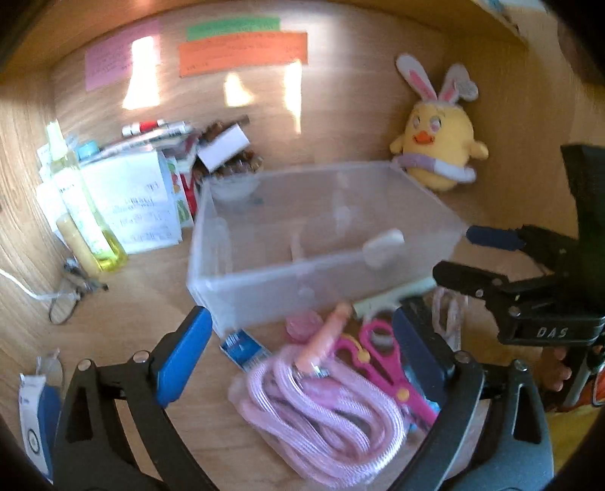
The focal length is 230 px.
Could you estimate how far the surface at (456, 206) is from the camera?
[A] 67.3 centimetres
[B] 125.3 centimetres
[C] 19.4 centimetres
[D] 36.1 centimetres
D
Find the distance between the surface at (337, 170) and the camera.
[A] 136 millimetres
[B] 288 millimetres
B
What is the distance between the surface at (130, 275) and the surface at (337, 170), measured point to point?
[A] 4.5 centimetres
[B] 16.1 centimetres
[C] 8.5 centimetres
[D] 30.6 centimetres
D
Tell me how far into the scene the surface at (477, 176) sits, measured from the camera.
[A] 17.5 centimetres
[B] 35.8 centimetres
B
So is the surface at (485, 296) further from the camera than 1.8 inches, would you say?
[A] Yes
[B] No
A
